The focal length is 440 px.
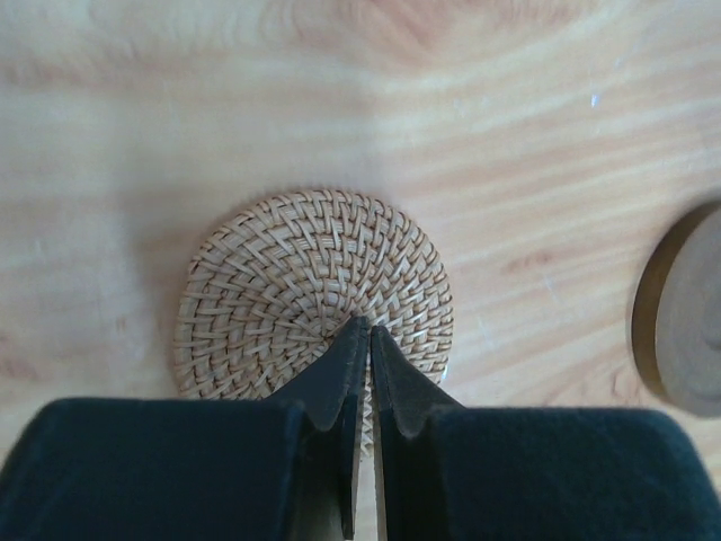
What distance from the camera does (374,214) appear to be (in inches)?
5.84

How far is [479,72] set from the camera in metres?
0.158

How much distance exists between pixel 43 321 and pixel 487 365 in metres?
0.155

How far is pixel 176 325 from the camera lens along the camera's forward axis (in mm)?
134

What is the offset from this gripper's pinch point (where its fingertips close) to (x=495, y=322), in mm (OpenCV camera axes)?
(52, 1, 28)

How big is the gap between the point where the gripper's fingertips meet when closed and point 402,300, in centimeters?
1.7

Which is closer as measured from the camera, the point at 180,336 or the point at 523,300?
the point at 180,336

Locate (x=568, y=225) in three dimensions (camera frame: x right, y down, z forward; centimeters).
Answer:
(8.4, -2.0, 18.3)

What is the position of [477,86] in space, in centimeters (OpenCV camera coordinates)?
(4.0, -6.8, 15.8)

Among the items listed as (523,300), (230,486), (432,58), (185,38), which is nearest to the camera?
(230,486)

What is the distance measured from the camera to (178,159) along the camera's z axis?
130 millimetres

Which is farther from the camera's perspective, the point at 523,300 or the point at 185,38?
the point at 523,300

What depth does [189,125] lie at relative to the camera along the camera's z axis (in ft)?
0.425

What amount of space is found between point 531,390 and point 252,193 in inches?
5.57

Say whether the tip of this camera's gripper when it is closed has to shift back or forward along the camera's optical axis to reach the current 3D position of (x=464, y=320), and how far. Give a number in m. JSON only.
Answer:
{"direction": "forward", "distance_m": 0.023}

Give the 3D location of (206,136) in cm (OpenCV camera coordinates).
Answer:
(-4.8, -4.1, 13.2)

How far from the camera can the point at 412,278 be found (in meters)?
0.155

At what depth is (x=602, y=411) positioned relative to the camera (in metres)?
0.034

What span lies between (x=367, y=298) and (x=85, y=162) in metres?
0.093

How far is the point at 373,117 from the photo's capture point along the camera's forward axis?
148mm

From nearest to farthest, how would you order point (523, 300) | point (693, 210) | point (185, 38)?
point (185, 38) → point (523, 300) → point (693, 210)

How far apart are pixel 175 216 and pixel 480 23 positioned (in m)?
0.124

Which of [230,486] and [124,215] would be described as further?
[124,215]

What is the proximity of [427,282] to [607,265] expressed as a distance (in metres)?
0.093

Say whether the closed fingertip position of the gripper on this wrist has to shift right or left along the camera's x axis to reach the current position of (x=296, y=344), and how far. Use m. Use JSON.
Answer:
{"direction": "left", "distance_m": 0.022}

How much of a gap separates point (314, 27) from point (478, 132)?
2.65 inches

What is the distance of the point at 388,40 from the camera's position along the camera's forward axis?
0.475 feet
